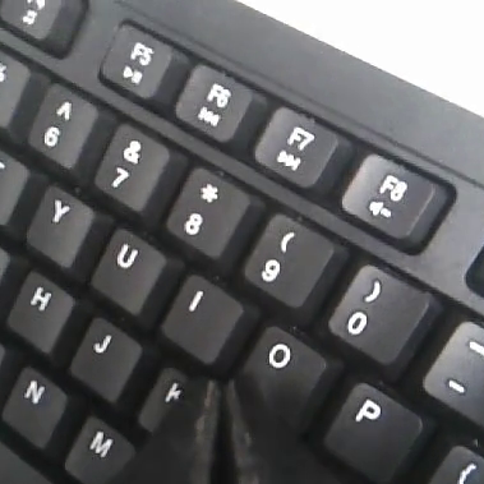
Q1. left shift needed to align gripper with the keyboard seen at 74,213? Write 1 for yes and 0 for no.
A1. 1

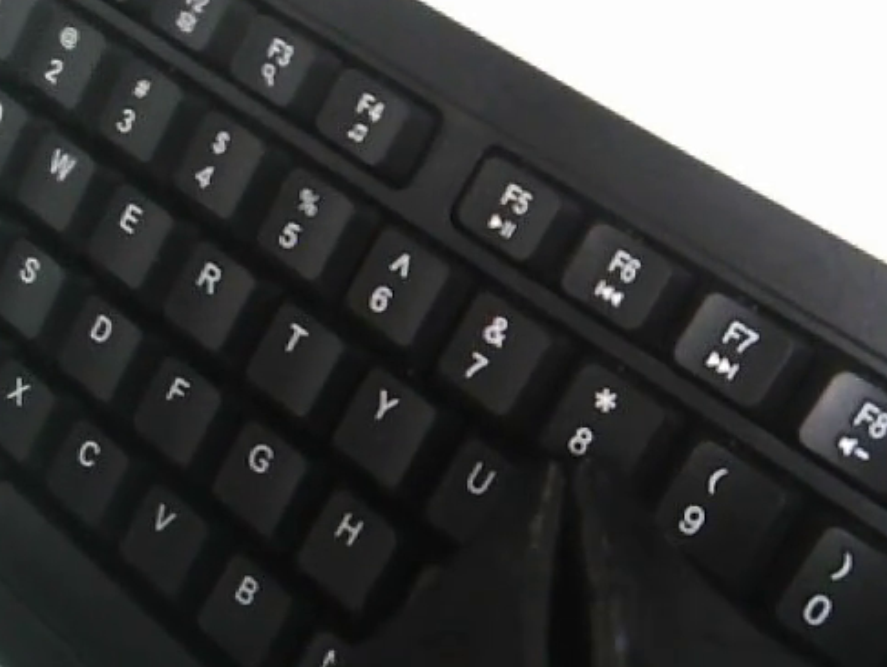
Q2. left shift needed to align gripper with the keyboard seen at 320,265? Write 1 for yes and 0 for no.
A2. 1

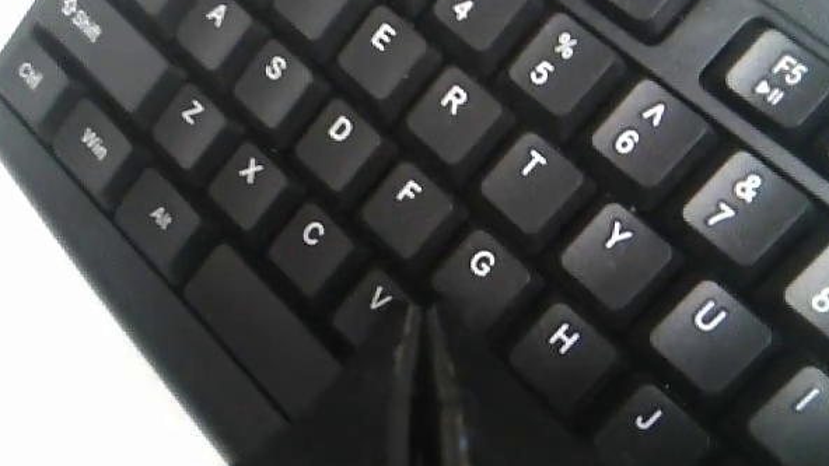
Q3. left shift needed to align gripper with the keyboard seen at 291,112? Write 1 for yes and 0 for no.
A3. 1

